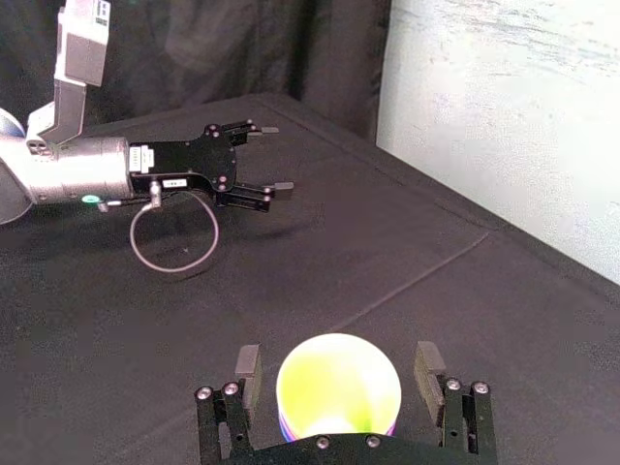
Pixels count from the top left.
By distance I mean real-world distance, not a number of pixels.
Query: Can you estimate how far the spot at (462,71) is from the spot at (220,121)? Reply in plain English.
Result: Taking depth into account, the spot at (220,121) and the spot at (462,71) are 19.3 inches apart.
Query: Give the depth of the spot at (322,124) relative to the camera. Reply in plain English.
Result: The spot at (322,124) appears at a camera distance of 28.1 inches.
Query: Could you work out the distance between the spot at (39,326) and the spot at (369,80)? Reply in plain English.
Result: Straight-line distance, the spot at (39,326) to the spot at (369,80): 29.4 inches.
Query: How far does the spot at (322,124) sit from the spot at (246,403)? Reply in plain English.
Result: From the spot at (246,403) to the spot at (322,124) it is 24.8 inches.
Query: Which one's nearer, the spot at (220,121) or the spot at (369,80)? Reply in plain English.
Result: From the camera's viewpoint, the closer of the spot at (220,121) and the spot at (369,80) is the spot at (220,121).
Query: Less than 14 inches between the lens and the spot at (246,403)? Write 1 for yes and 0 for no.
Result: 1
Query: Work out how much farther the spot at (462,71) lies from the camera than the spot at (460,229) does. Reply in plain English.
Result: The depth gap between the spot at (460,229) and the farther spot at (462,71) is 11.3 inches.
